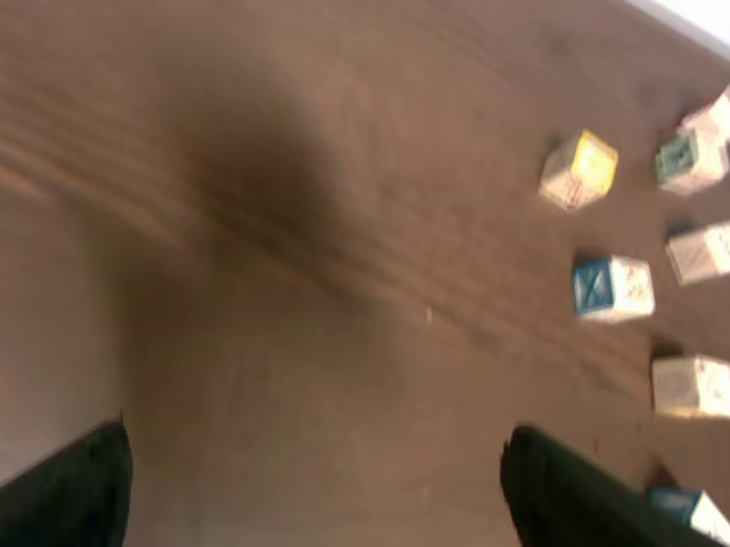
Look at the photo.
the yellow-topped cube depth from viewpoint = 30.0cm
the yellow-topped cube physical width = 4.2cm
